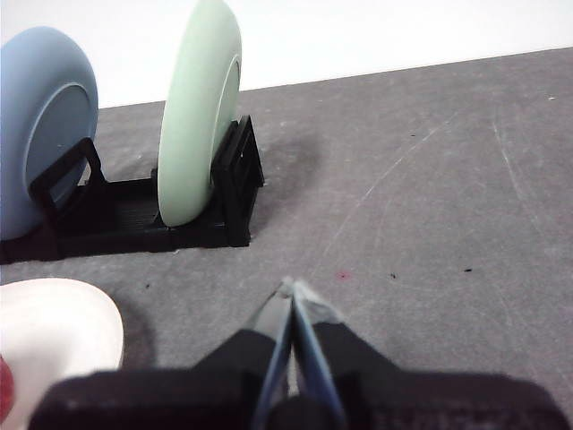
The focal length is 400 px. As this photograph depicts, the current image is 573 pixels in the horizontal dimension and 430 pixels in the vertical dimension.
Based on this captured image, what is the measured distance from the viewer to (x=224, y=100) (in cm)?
31.3

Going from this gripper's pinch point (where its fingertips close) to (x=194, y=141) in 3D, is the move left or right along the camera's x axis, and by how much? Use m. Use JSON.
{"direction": "left", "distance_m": 0.068}

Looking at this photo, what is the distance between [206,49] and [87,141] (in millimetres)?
223

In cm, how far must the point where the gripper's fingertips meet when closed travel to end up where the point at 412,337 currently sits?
15.1

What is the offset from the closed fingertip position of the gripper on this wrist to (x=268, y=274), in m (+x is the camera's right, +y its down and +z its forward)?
(-0.020, 0.023, 0.189)

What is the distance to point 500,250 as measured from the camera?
0.31 m

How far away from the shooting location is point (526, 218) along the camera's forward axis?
332 mm

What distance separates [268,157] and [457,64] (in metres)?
0.42

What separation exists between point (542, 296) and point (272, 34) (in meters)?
0.61

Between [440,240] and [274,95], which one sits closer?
[440,240]

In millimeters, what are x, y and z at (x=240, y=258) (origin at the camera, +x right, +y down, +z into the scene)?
(-46, 38, 346)

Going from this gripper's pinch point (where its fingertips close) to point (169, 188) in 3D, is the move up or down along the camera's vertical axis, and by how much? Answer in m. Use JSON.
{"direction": "up", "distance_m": 0.044}

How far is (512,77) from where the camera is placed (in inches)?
23.75

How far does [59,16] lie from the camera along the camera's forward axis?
0.71 meters

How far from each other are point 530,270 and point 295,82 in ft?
1.89

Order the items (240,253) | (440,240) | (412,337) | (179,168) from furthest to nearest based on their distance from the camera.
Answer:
1. (240,253)
2. (440,240)
3. (179,168)
4. (412,337)

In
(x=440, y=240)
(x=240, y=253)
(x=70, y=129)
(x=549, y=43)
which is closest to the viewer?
(x=440, y=240)

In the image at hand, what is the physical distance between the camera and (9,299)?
0.31m

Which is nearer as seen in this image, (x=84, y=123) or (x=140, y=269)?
(x=140, y=269)

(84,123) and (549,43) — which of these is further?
(549,43)

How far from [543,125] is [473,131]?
7.5 centimetres

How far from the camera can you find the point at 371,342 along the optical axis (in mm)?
255

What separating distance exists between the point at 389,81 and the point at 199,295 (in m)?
0.52

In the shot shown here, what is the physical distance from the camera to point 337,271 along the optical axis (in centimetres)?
31.4

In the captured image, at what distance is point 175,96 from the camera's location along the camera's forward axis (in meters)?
0.26

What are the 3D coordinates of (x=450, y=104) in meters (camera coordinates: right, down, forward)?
(0.216, -0.150, 0.556)

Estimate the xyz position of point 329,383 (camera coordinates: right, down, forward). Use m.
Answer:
(0.007, 0.032, 0.076)
